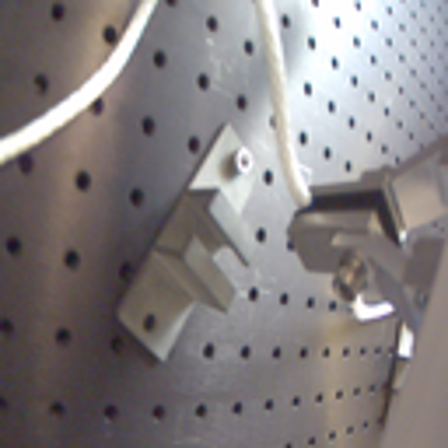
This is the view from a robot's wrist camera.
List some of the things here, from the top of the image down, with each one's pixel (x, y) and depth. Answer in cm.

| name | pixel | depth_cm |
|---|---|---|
| silver screw | [243, 162] | 18.9 |
| gray metal bracket | [180, 274] | 16.1 |

